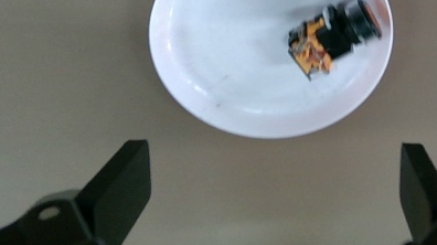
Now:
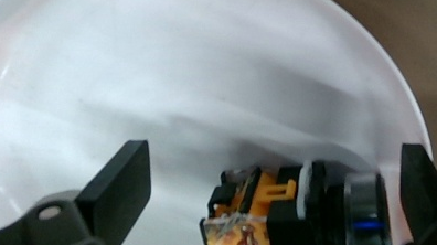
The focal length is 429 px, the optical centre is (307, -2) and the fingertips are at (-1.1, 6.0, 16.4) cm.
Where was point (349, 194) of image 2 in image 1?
[348, 13]
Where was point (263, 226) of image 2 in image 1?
[316, 40]
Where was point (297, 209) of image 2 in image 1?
[327, 26]
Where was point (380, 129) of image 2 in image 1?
out of view
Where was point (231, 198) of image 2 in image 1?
[297, 38]
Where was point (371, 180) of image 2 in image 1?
[356, 3]
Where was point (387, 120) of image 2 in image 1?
out of view
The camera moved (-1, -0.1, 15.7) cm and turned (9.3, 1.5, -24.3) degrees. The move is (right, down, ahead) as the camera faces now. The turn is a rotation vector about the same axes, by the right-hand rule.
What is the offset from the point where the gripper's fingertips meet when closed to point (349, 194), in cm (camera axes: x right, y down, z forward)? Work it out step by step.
In image 1: (348, 13)
Lens distortion: small
Corrected for the turn = (348, 13) rotated by (-9.3, -1.5, 24.3) degrees = (313, 95)
Disparity in y = 95 − 194 = -99 px
Pixels from centre = 95 − (-2) = 97 px
Depth = (focal length × move down − pixels from centre × move ahead) ÷ disparity = (429 × (-0.1) − 97 × 15.7) ÷ (-99) = (-42.9 − 1522.9) ÷ (-99) = -1565.8 ÷ (-99) = 15.8 cm
Right of the camera = (x − centre x) × depth ÷ focal length = (349 − 307) × 15.8 ÷ 429 = 1.5 cm
Down from the camera = (y − centre y) × depth ÷ focal length = (194 − (-2)) × 15.8 ÷ 429 = 7.2 cm
Offset = (right, down, depth) − fingertips = (1.5, 7.2, 15.8) − (-1.1, 6.0, 16.4) = (2.6, 1.2, -0.6) cm
Between the fingers? maybe
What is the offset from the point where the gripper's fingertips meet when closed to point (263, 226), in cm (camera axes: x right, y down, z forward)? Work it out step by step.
In image 1: (316, 40)
Lens distortion: small
Corrected for the turn = (316, 40) rotated by (-9.3, -1.5, 24.3) degrees = (272, 108)
Disparity in y = 108 − 226 = -118 px
Pixels from centre = 108 − (-2) = 110 px
Depth = (focal length × move down − pixels from centre × move ahead) ÷ disparity = (429 × (-0.1) − 110 × 15.7) ÷ (-118) = (-42.9 − 1727) ÷ (-118) = -1769.9 ÷ (-118) = 15.0 cm
Right of the camera = (x − centre x) × depth ÷ focal length = (263 − 307) × 15.0 ÷ 429 = -1.5 cm
Down from the camera = (y − centre y) × depth ÷ focal length = (226 − (-2)) × 15.0 ÷ 429 = 8.0 cm
Offset = (right, down, depth) − fingertips = (-1.5, 8.0, 15.0) − (-1.1, 6.0, 16.4) = (-0.4, 2.0, -1.4) cm
Between the fingers? no
